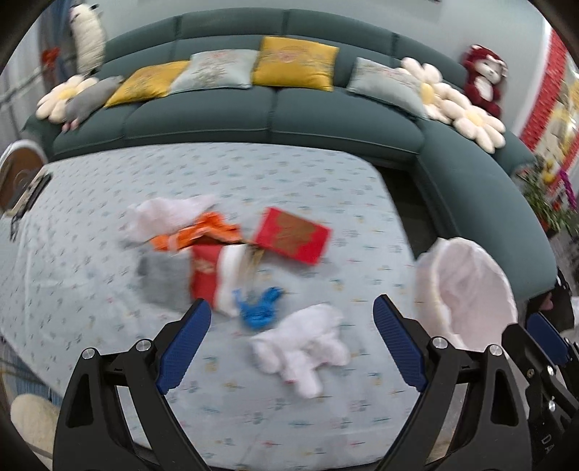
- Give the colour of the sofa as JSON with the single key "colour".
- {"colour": "dark green"}
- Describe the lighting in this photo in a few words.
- Bright, fairly even indoor light
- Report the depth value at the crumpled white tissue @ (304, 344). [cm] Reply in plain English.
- Around 22.7 centimetres.
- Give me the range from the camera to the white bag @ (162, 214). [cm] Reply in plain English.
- 28.4 centimetres or so.
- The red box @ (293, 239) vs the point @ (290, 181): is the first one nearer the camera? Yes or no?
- yes
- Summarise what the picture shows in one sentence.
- Black gripper fingers reach over a floral-covered table scattered with crumpled tissues and other small items, with a bin to the right and a cushioned sofa behind.
